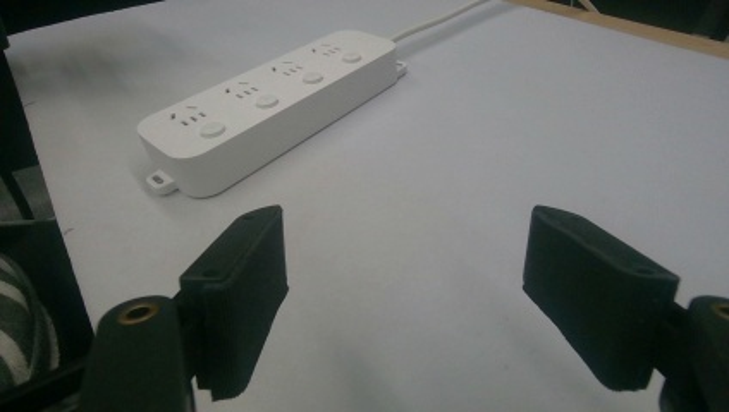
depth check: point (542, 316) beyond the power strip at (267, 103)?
nope
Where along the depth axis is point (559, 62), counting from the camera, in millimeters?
Somewhere near 341 mm.
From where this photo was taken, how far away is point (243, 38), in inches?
Around 16.1 in.
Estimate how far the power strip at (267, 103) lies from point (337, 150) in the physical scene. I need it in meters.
I get 0.055 m.
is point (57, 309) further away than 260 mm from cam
nope
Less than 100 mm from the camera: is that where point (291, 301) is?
nope
